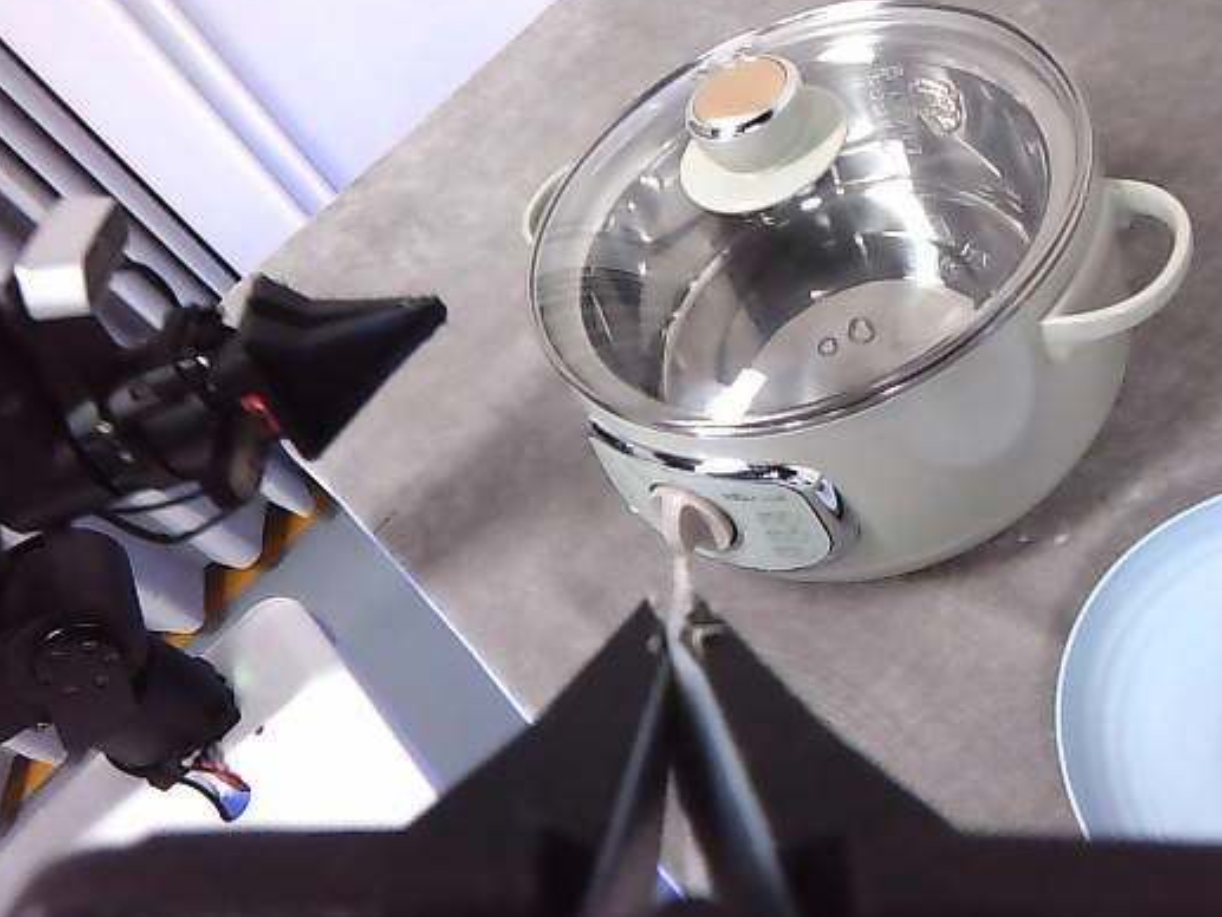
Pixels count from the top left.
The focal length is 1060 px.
What's the actual width across the steamer?
[a] 111 millimetres
[b] 244 millimetres
[c] 1171 millimetres
[d] 535 millimetres
-> [b] 244 millimetres
Estimate the camera's range to the steamer.
[a] 379 millimetres
[b] 261 millimetres
[c] 552 millimetres
-> [a] 379 millimetres
How far is the plate at (1178, 658) located from the steamer at (941, 410)?
[a] 136 millimetres
[b] 196 millimetres
[c] 281 millimetres
-> [a] 136 millimetres
